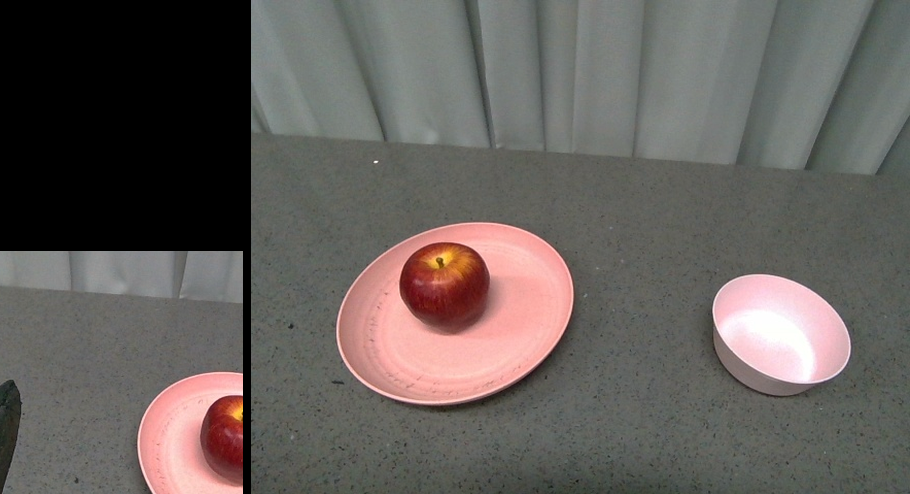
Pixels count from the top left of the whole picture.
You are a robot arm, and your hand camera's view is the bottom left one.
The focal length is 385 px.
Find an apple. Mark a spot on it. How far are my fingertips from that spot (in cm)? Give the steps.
Where the fingertips would meet: at (179, 392), depth ≈ 10.2 cm
Apple: at (240, 436), depth ≈ 35.2 cm
Forward = object depth - fingertip depth = 35.2 - 10.2 = 25.0 cm
Right of the fingertips ≈ 8.2 cm
Down from the fingertips ≈ 8.7 cm
Distance = √(forward² + right² + down²) = √(25.0² + 8.2² + 8.7²) = 27.7 cm
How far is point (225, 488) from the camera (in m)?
0.380
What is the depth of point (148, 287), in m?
0.704
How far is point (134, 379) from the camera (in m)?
0.520
